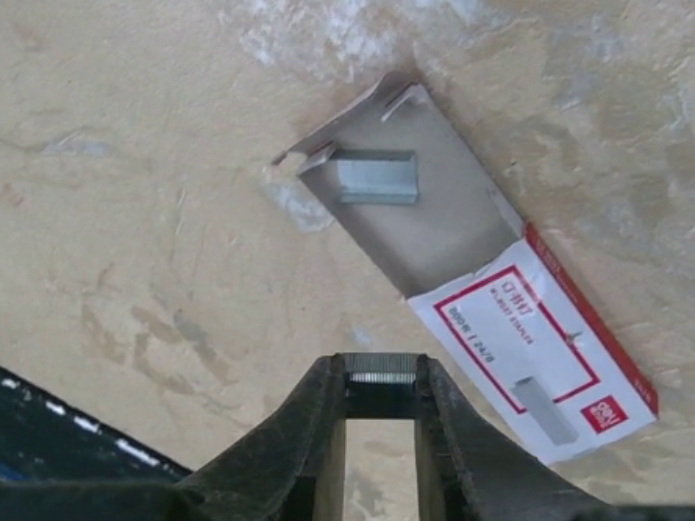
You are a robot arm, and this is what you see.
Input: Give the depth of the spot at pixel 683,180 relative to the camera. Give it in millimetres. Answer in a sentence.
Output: In this image, the depth of the spot at pixel 683,180 is roughly 157 millimetres.
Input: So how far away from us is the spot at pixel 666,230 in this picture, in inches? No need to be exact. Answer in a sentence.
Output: The camera sees the spot at pixel 666,230 at a depth of 6 inches.
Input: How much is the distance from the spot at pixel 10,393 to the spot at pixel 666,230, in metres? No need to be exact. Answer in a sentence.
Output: distance from the spot at pixel 10,393 to the spot at pixel 666,230 is roughly 0.25 metres
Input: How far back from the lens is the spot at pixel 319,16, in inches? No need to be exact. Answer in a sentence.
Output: The spot at pixel 319,16 appears at a camera distance of 6 inches.
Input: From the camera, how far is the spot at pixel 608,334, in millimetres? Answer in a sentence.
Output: The range from the camera to the spot at pixel 608,334 is 180 millimetres.
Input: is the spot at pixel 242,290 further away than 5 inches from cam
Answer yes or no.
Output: Yes
